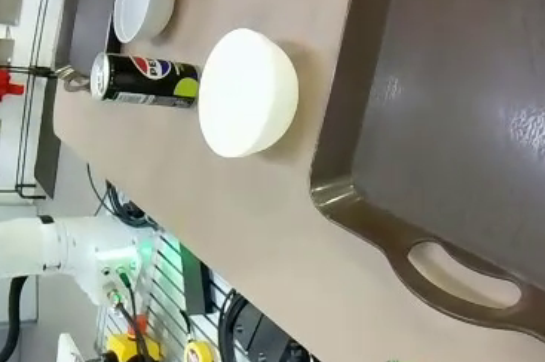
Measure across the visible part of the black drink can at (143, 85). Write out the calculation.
Actual span: about 4.9 cm
Edges: (142, 102), (146, 58)
Apparent span = sqrt((146 - 142)^2 + (102 - 58)^2) = 44 px
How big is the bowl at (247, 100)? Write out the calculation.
Actual span: about 10.7 cm
Edges: (247, 30), (247, 155)
Apparent span = 155 - 30 = 125 px
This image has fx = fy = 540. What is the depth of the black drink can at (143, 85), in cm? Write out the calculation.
Distance = focal length * actual span / apparent span = 540 * 4.9 / 44 = 60.1 cm
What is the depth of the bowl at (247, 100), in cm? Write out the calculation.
Distance = focal length * actual span / apparent span = 540 * 10.7 / 125 = 46.2 cm
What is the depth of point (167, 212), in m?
0.67
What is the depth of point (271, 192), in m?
0.49
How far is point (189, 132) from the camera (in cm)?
61.6
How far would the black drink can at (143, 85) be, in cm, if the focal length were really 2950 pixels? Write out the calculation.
Distance = focal length * actual span / apparent span = 2950 * 4.9 / 44 = 328.5 cm
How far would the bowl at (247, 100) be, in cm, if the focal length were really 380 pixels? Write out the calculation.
Distance = focal length * actual span / apparent span = 380 * 10.7 / 125 = 32.5 cm
